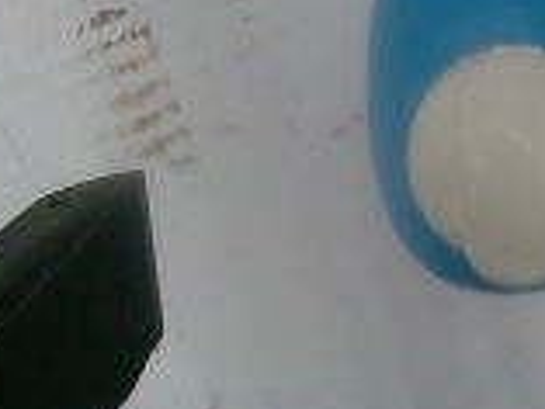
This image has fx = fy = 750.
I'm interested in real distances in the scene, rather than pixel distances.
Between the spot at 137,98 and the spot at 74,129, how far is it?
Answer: Approx. 1.3 inches.
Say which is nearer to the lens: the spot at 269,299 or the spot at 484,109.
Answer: The spot at 484,109.
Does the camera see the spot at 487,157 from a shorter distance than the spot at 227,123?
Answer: Yep.
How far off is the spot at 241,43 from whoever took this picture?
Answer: Approx. 12.5 inches.
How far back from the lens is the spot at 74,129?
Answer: Approx. 13.5 inches.
